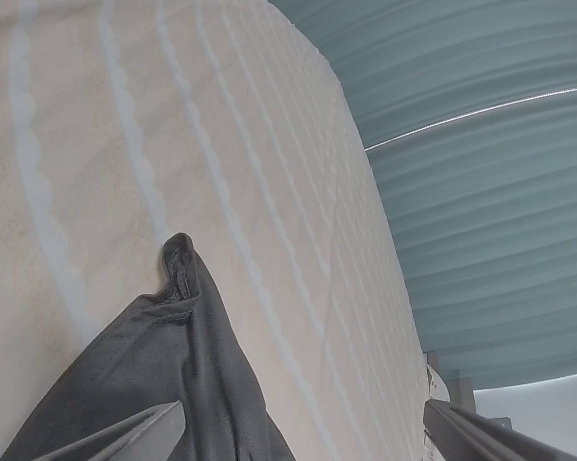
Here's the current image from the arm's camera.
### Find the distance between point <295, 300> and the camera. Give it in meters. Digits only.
0.30

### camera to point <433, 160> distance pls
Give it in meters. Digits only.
1.28

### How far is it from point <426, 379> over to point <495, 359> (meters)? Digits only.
0.71

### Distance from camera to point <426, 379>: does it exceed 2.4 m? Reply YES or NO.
NO.

